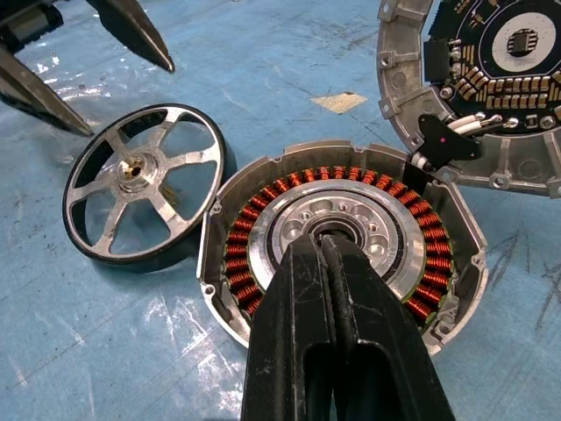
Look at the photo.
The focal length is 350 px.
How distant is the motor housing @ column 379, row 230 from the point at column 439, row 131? around 4cm
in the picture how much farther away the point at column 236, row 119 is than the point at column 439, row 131 around 10cm
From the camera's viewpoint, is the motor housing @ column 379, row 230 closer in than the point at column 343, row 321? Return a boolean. false
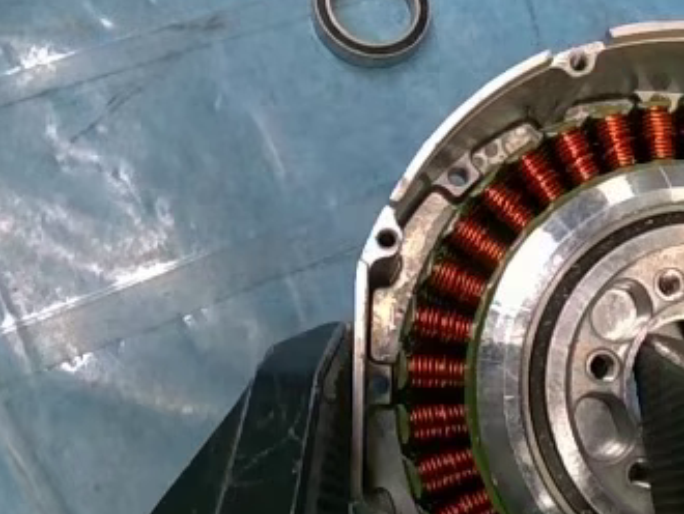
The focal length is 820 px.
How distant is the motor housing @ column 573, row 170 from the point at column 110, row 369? around 7cm
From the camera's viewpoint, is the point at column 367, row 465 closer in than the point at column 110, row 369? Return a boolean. true
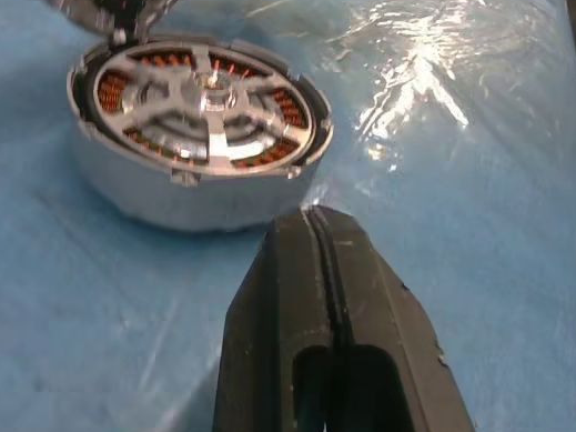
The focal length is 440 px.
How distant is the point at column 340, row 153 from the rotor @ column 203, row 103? around 7cm
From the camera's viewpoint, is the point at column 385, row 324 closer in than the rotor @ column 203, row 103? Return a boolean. true
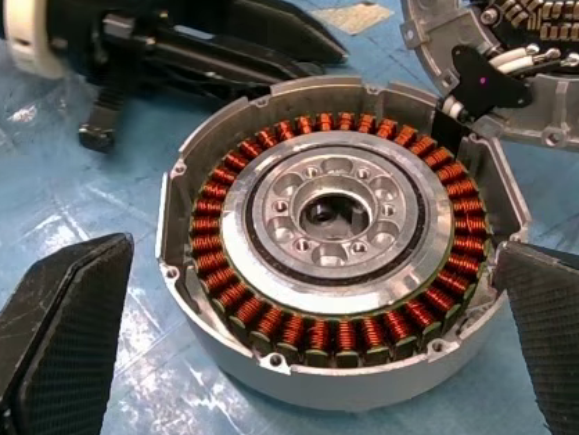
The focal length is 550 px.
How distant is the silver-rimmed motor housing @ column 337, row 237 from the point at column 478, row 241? around 4cm
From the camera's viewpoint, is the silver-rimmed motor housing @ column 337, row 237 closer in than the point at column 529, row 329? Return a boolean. false
